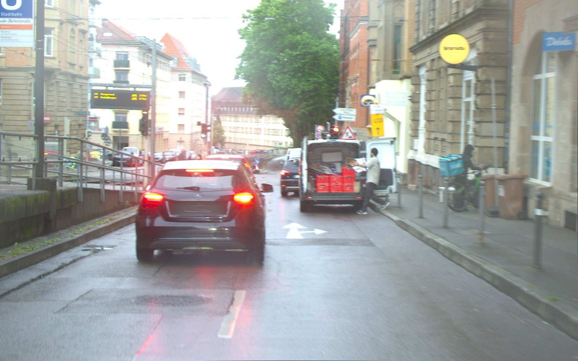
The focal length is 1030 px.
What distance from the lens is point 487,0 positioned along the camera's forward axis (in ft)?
89.5

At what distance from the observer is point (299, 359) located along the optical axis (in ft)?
26.5

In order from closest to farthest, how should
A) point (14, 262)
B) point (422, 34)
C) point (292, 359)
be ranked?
1. point (292, 359)
2. point (14, 262)
3. point (422, 34)

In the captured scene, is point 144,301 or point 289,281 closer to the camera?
point 144,301

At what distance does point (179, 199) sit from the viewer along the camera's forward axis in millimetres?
13464

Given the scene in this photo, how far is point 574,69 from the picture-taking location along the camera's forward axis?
1846cm

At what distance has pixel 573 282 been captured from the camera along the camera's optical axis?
36.7 ft

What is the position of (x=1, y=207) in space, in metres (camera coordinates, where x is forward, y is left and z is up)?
(13.53, 3.74, -0.40)

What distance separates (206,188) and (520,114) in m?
14.3

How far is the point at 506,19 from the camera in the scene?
25834 mm

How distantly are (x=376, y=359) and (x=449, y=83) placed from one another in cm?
2755

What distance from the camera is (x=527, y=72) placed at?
2246 centimetres

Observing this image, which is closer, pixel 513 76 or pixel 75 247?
pixel 75 247

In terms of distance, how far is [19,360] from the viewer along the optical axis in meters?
7.89

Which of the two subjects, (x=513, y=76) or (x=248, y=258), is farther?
(x=513, y=76)

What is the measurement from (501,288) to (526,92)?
1147cm

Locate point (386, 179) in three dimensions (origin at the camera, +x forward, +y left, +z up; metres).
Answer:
(26.56, -2.57, -0.06)

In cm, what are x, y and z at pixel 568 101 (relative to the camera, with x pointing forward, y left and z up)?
(1915, -522, 139)

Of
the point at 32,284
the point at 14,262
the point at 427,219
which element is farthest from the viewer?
the point at 427,219

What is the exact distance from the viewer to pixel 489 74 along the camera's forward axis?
85.3 ft

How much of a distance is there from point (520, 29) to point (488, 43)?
860 mm

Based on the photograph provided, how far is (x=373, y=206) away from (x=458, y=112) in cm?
535

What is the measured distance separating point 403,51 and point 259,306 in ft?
117
